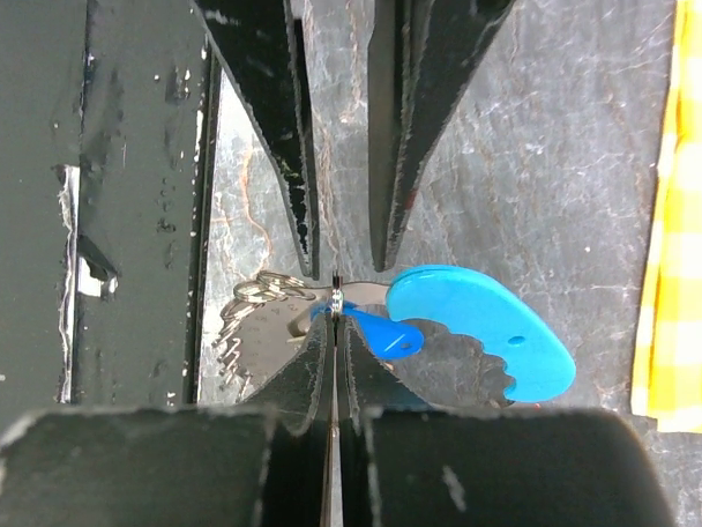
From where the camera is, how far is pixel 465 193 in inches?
10.08

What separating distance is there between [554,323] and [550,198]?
0.073 meters

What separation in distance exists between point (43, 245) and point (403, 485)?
26.1 cm

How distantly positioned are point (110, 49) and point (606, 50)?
0.272m

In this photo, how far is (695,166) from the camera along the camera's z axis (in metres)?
0.260

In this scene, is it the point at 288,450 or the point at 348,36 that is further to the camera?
the point at 348,36

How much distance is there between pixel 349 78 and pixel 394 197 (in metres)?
0.157

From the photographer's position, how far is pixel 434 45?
0.271 ft

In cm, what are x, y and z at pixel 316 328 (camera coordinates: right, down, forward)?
(-1.0, 1.9, 13.4)

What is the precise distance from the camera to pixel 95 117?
0.231 m

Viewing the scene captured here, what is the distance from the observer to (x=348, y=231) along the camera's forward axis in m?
0.251

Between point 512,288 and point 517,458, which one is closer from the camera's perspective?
point 517,458

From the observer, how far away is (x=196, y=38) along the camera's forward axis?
0.236m

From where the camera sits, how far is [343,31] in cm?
24.4

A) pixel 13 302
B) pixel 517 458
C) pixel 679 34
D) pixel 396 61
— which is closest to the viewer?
pixel 517 458

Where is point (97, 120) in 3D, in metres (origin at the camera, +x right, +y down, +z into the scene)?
(-0.132, -0.074, 0.232)

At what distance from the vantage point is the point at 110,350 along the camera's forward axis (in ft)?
0.790

